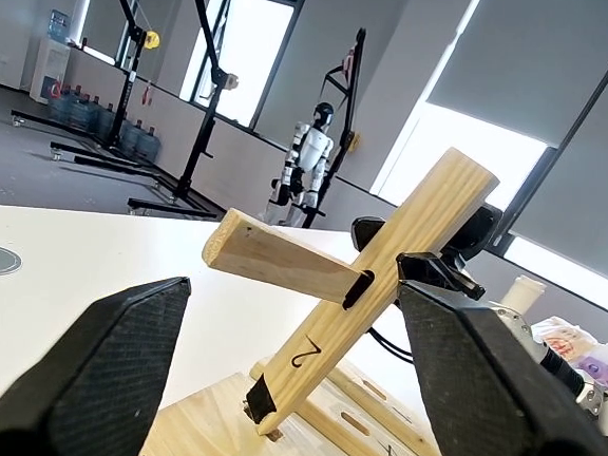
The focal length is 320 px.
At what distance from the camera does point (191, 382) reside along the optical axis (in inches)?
10.92

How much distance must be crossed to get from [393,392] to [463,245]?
28.6cm

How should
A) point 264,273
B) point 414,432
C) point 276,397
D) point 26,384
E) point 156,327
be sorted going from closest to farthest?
point 26,384 < point 156,327 < point 264,273 < point 276,397 < point 414,432

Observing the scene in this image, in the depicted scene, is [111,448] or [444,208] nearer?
[111,448]

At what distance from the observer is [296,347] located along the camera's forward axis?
0.743ft

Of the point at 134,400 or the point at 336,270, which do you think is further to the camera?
the point at 336,270

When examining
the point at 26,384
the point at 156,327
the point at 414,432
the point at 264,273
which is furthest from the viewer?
the point at 414,432

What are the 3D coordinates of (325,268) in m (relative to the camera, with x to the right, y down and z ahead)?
(0.013, 0.024, 0.187)

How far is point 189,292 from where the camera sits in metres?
0.096

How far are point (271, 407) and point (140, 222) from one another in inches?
17.64

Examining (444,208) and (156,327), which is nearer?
(156,327)

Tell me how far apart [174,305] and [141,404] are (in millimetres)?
26

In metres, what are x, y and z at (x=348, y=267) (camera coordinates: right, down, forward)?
(0.028, 0.025, 0.198)

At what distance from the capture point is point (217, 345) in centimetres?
34.3

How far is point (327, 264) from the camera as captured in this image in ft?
0.609

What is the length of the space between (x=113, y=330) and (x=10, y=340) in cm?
27.1

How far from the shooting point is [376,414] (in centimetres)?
33.2

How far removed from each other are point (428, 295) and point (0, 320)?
333 millimetres

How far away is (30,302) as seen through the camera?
0.284 meters

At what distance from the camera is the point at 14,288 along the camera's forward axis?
29.0 cm

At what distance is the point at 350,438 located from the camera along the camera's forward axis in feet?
0.884

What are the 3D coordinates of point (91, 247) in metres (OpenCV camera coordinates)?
(-0.275, 0.026, 0.413)

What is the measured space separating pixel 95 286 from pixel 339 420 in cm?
29.2
